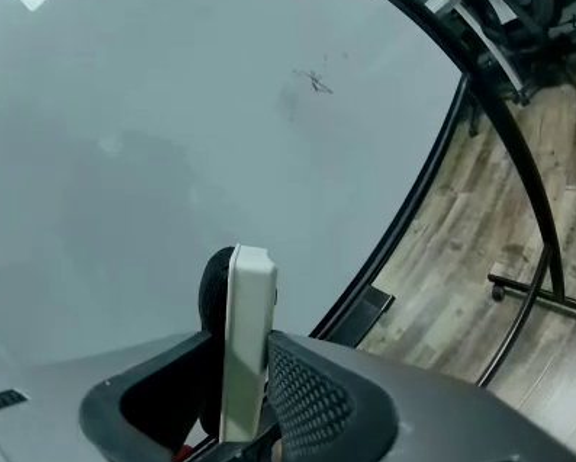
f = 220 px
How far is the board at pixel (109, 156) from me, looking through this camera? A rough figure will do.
Estimated at 0.13 m.
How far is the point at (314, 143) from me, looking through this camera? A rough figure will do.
Estimated at 0.18 m.
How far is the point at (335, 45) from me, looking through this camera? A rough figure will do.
Estimated at 0.18 m.
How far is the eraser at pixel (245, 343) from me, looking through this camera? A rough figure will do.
Estimated at 0.09 m.
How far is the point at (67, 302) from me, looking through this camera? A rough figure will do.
Estimated at 0.13 m.
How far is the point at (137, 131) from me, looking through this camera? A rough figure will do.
Estimated at 0.14 m.
